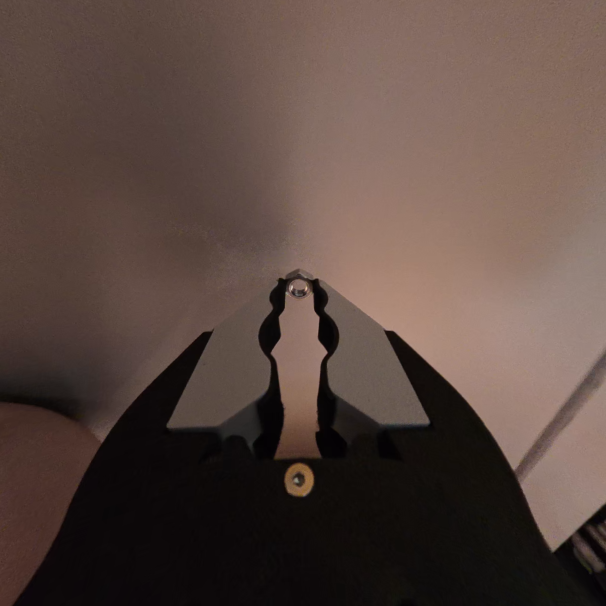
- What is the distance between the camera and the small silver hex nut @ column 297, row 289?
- 14.9 cm
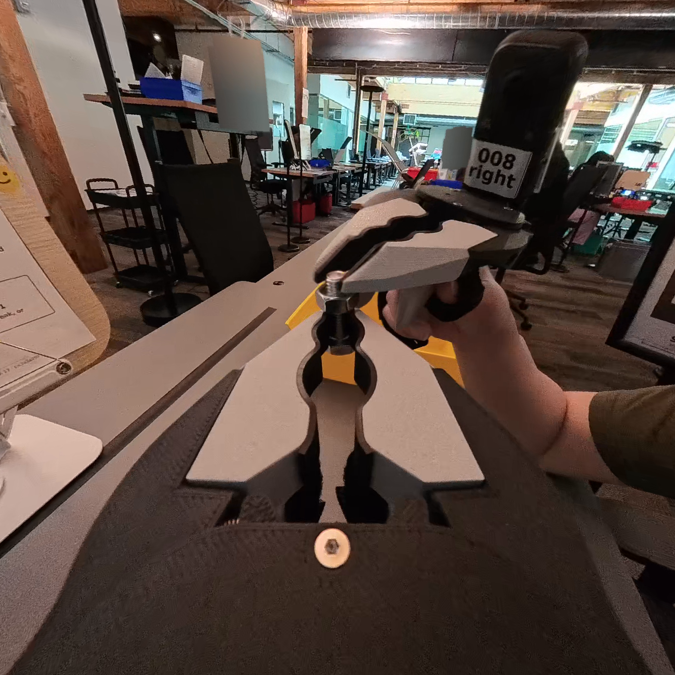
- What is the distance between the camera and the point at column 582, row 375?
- 177.7 cm
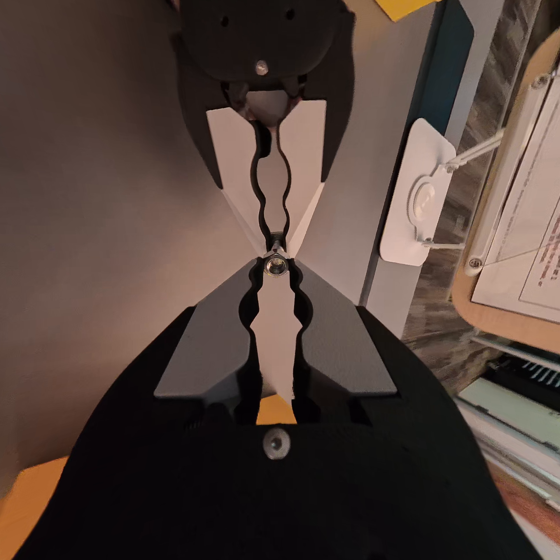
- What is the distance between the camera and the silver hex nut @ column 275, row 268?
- 15.0 cm
